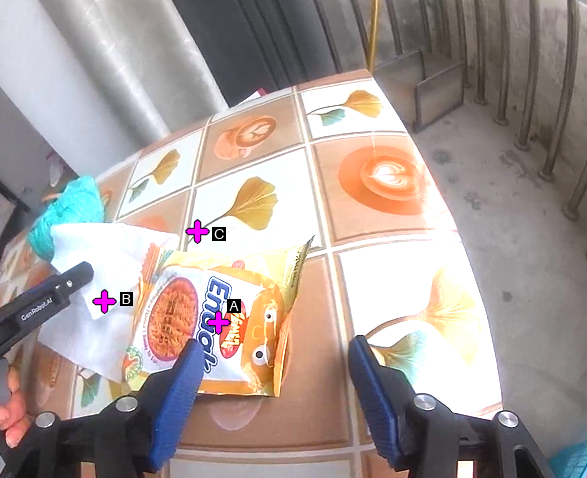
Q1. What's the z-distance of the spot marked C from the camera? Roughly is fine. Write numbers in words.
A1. Twenty-one centimetres.

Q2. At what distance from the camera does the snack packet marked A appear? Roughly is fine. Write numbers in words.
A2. Fourteen centimetres.

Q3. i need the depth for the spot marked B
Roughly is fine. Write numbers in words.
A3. Twenty centimetres.

